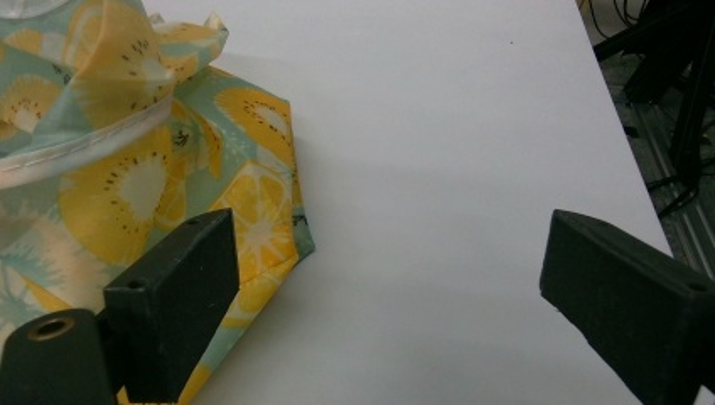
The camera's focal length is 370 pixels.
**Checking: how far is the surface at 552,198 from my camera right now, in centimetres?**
around 17.9 centimetres

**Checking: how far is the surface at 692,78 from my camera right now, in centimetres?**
around 90.7 centimetres

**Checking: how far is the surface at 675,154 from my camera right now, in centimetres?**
around 95.9 centimetres

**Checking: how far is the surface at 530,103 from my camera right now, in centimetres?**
around 22.0 centimetres

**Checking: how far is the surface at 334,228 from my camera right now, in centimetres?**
around 16.9 centimetres

